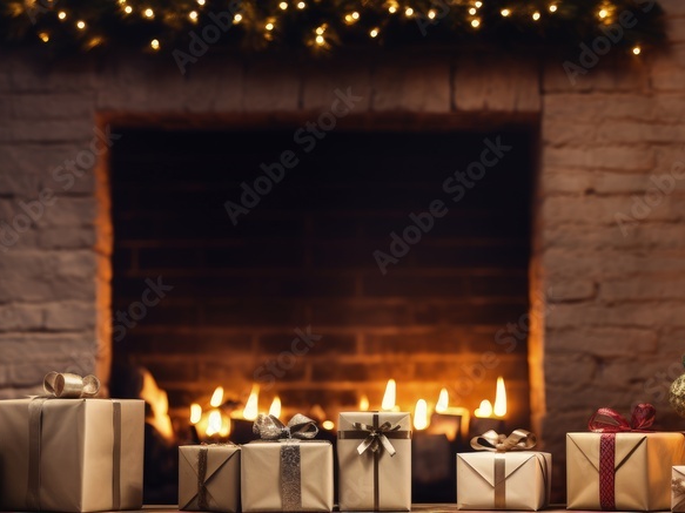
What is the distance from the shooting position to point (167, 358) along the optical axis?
156 inches

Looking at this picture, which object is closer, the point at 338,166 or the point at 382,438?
the point at 382,438

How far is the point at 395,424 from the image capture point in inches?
122

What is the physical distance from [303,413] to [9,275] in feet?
3.37

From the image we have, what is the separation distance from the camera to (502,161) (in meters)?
3.97

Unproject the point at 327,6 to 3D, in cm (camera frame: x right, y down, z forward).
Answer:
(-5, -75, 359)

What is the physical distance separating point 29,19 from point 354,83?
999 millimetres

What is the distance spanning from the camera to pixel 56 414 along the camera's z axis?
3.05 m

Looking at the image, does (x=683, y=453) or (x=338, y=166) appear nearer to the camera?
(x=683, y=453)

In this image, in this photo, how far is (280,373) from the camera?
3.93 meters

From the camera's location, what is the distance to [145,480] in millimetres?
3836

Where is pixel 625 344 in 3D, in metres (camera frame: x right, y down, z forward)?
(0.85, 0.27, 3.60)

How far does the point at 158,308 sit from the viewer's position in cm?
396

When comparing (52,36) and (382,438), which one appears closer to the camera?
(382,438)

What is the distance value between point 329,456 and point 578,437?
66 cm

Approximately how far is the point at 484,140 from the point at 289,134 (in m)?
0.65

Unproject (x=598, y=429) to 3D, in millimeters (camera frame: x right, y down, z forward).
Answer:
(697, 470, 3253)

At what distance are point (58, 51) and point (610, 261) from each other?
180 cm

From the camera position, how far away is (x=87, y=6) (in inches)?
142

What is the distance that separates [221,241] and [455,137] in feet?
2.79

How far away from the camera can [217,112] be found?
3.68 m
